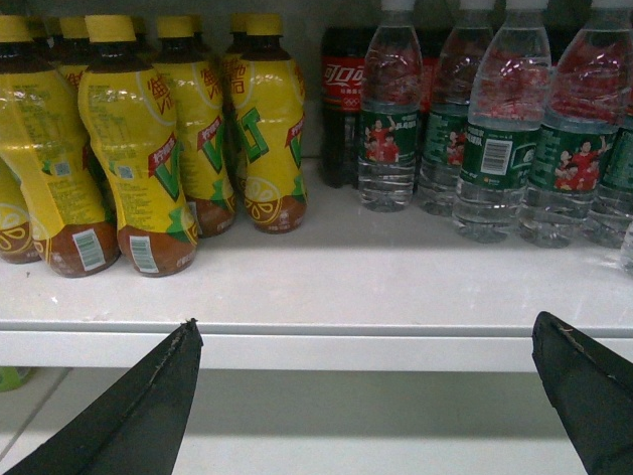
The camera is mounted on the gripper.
Tell me how far into the scene the point at [289, 248] sits, measured from the camera. [mm] Leave out the unit.
404
Now determine: the yellow tea bottles @ [139, 149] or the point at [523, 232], which is farther from the camera?
point at [523, 232]
For this image, determine the depth of the point at [337, 231]. [mm] Leave out the unit.
433
